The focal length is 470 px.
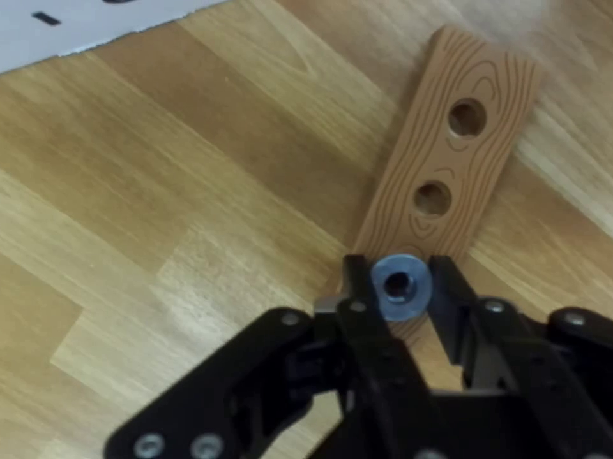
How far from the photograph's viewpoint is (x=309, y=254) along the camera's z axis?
179mm

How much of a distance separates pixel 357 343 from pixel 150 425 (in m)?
0.04

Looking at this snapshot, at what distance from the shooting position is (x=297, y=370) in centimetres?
11.7

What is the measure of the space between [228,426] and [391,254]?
10.2cm

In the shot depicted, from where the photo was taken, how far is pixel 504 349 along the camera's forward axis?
100 millimetres

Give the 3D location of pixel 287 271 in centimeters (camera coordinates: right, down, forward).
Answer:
(-0.7, 1.6, 18.0)

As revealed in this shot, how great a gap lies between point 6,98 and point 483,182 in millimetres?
173

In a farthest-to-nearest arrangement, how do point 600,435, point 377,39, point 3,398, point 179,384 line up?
point 3,398 > point 377,39 > point 179,384 > point 600,435

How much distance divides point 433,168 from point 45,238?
0.14m

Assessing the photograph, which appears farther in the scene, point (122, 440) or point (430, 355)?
point (430, 355)

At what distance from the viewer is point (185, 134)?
17.0 centimetres

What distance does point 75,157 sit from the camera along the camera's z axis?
171 mm

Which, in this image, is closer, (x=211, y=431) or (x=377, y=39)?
(x=211, y=431)

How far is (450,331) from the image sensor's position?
5.62 inches

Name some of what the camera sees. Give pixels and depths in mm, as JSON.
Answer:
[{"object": "nut", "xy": [412, 308], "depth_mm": 170}, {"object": "wooden block", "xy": [449, 159], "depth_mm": 170}]

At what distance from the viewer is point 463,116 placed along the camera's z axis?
0.566ft

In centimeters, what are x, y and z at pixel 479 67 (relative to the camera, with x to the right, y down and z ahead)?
(6.1, -5.7, 16.4)

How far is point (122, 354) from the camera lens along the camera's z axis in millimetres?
185
